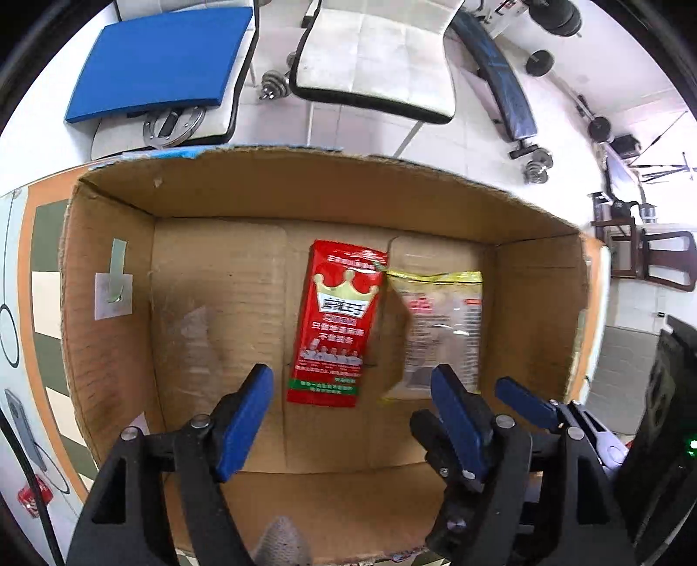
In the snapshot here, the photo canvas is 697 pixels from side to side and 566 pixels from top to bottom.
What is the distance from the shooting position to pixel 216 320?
19.0cm

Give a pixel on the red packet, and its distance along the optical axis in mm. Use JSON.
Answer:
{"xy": [338, 322], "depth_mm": 204}

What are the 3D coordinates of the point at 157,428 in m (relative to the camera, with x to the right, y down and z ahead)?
(-0.172, 0.119, 0.165)

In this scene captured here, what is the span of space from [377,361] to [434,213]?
12.6 centimetres

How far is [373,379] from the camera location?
0.22 m

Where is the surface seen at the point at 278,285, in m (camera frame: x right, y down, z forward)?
(-0.057, -0.006, 0.200)

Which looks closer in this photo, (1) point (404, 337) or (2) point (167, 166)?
(2) point (167, 166)

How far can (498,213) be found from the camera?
0.492 feet

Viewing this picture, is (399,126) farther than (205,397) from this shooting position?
Yes

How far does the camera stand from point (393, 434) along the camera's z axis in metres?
0.23

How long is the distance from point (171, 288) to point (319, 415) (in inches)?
6.39

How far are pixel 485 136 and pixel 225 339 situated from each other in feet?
4.63

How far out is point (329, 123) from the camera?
0.88 m

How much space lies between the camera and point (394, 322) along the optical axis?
216mm

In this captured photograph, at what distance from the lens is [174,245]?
0.18 metres

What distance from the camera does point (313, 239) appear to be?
0.667 ft

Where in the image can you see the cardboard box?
[109,348]

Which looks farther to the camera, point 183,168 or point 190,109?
point 190,109

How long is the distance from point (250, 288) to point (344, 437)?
153 millimetres
